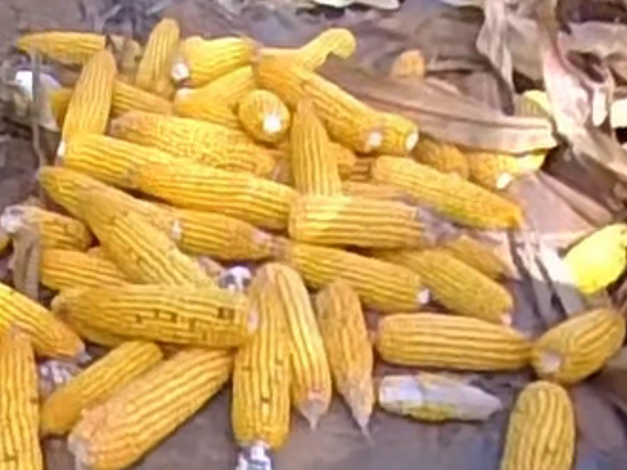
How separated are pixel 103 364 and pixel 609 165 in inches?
24.97

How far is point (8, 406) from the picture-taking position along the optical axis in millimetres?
975

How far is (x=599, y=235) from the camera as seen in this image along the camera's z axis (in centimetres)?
142.3

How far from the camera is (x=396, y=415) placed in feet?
3.672

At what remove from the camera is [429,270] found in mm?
1244

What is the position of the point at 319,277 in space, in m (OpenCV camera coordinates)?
(0.003, 0.044, 1.233)

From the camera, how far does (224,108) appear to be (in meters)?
1.402

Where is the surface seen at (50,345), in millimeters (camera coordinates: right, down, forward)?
(-253, 109, 1088)

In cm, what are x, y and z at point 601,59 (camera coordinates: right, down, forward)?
(37.3, -23.6, 165.0)

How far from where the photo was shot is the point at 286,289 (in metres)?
1.162

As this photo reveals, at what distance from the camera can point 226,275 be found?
1.161 metres

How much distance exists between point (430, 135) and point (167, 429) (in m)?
0.588

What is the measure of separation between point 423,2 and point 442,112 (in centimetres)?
47.9

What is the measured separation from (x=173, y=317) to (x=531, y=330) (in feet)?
1.177

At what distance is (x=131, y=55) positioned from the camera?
158.7cm

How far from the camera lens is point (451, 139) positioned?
1.470 metres

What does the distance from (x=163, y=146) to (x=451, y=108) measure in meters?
0.372

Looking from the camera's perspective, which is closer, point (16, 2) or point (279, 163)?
point (279, 163)

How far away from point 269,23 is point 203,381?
3.118 feet
